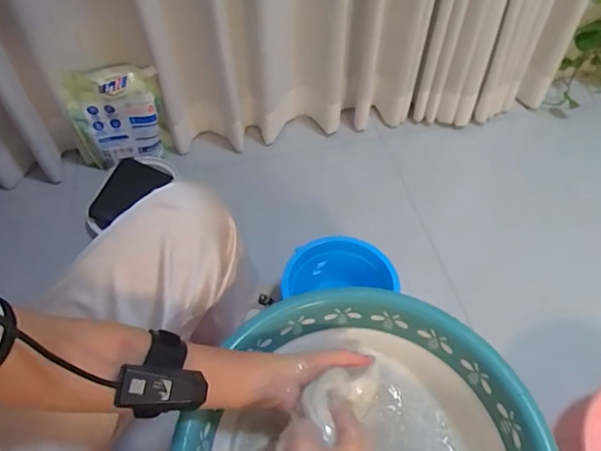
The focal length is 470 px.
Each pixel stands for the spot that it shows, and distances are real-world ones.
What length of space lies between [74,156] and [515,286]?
115.8 cm

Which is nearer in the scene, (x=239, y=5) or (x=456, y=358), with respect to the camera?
(x=456, y=358)

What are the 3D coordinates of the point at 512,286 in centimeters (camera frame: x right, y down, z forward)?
(51.0, 14.7, 113.9)

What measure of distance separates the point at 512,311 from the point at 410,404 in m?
0.643

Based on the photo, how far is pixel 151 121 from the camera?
111.7 cm

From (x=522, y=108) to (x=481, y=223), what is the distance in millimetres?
423

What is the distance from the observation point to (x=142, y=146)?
3.803ft

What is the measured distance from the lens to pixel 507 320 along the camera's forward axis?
3.658 feet

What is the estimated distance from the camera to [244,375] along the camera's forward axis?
475mm

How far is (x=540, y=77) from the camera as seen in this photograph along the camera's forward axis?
1.288m

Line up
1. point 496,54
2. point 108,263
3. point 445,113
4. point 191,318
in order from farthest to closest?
point 445,113 → point 496,54 → point 191,318 → point 108,263

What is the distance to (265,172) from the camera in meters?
1.175

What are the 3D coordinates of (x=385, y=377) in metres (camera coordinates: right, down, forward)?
(0.107, 0.193, 0.600)

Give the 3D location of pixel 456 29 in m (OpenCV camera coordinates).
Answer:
(0.378, -0.474, 1.144)

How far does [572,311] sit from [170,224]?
38.18 inches

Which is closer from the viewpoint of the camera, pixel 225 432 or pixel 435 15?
pixel 225 432

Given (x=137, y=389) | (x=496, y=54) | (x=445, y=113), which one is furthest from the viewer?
(x=445, y=113)

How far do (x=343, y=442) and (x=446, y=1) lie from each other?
1043mm

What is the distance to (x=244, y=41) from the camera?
1.307 metres

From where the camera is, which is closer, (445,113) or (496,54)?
(496,54)

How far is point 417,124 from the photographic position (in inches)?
51.13

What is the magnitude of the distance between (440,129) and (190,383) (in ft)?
3.541

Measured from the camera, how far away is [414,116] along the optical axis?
4.275 feet
